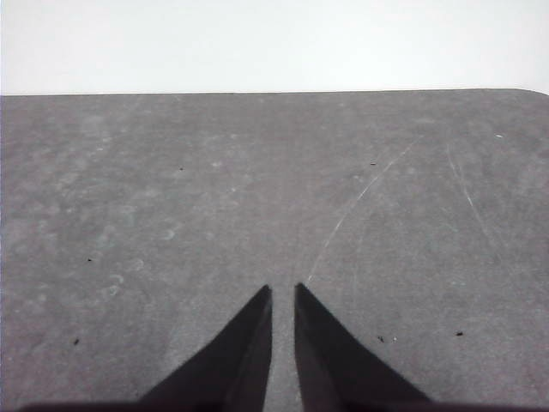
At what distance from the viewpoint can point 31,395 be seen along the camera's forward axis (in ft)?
0.72

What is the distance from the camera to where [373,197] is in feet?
1.31

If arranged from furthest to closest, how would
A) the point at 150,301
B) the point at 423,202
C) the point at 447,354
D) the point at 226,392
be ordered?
the point at 423,202
the point at 150,301
the point at 447,354
the point at 226,392

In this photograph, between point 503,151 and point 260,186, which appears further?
point 503,151

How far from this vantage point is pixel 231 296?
285 millimetres

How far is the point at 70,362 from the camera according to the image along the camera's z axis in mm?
238

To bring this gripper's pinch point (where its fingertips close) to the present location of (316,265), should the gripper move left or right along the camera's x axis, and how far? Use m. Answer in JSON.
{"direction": "right", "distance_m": 0.028}

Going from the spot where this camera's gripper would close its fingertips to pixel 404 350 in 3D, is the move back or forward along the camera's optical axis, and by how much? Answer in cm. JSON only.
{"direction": "forward", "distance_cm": 12.4}

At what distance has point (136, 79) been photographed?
2.180ft

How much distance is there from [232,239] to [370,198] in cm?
15.2

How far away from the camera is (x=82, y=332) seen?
0.843 ft

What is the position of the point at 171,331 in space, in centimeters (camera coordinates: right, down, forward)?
(-7.3, 8.5, 25.8)

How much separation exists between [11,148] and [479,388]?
0.56m

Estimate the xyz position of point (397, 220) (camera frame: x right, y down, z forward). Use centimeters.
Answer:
(11.0, 1.5, 36.8)

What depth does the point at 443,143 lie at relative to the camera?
1.691ft

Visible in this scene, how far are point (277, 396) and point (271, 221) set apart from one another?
17.2cm

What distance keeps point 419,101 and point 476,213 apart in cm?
34.1

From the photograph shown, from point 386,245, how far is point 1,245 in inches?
13.03

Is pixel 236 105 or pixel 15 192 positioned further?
pixel 236 105

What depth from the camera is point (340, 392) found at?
68 millimetres

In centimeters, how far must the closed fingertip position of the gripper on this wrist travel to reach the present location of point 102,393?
16.2

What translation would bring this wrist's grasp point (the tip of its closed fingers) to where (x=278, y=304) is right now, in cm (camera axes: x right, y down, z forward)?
(-0.3, 4.2, 15.5)

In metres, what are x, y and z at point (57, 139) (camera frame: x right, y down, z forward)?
(-0.298, -0.087, 0.519)

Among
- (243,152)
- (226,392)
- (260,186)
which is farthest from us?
(243,152)

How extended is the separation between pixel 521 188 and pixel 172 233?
366 mm

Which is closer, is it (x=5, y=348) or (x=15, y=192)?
(x=5, y=348)

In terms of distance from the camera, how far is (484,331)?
0.854 feet
